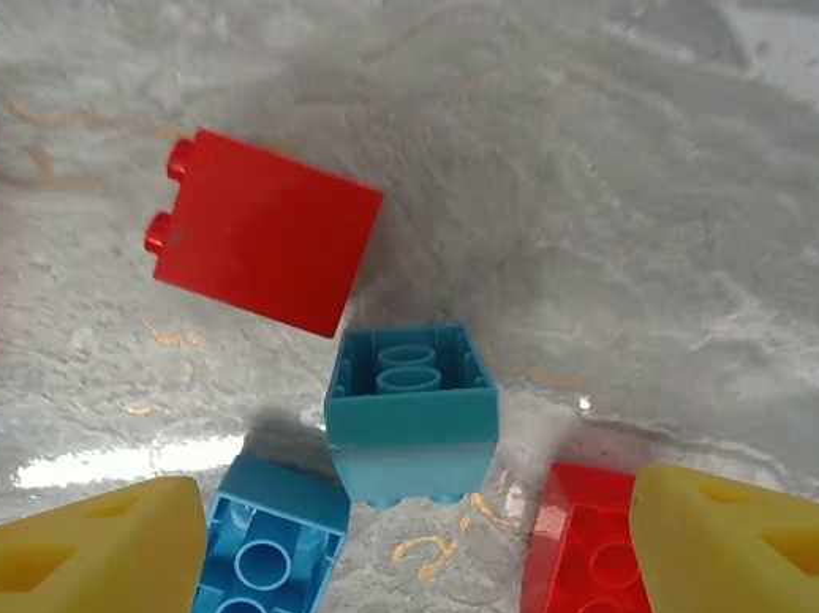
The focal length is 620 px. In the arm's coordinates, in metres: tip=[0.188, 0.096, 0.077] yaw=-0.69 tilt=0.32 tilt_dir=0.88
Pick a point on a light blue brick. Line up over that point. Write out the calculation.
Light blue brick: pixel (411, 416)
Spot straight below the gripper: (416, 447)
Error right in the image ≈ -0.002 m
Error up in the image ≈ 0.007 m
Image right, in the arm's axes = (cos(yaw), sin(yaw)) = (cos(-0.69), sin(-0.69)) = (0.771, -0.637)
Image up, in the arm's axes = (-sin(yaw), cos(yaw)) = (0.637, 0.771)
Move = error right * image right + error up * image up = -0.002 * (0.771, -0.637) + 0.007 * (0.637, 0.771) = (0.003, 0.007) m
New position = tip + move = (0.188, 0.096) + (0.003, 0.007) = (0.191, 0.103) m
Length of the move = sqrt(0.003^2 + 0.007^2) = 0.008 m
Already lined up (within 0.02 m)? 0.008 < 0.02, so yes
